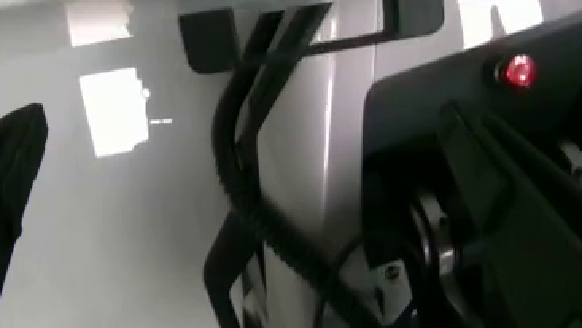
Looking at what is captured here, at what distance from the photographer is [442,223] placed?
0.48 m

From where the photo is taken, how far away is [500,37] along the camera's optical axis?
0.42 meters

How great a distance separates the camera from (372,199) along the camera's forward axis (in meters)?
0.45

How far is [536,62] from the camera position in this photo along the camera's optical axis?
0.43 m

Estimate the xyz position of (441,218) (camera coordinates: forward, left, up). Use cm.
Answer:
(48.1, -12.7, -4.8)

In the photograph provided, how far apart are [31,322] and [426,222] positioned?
46.6cm

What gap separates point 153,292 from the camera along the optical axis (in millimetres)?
617

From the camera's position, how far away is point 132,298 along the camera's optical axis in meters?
0.61

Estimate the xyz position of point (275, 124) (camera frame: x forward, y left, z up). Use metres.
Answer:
(0.399, 0.013, 0.029)

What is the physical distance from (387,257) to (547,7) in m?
0.23

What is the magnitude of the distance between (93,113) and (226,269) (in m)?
0.25

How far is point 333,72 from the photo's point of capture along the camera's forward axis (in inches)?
15.09

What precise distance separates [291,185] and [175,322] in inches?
12.82

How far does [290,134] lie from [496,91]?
0.534ft

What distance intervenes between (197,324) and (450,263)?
0.32 metres

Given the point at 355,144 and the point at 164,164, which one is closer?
the point at 355,144

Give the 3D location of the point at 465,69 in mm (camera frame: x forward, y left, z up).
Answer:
(415, -128, 71)

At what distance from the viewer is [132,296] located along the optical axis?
0.61 meters

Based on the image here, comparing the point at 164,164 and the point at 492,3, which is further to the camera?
the point at 164,164

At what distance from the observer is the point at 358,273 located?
420mm
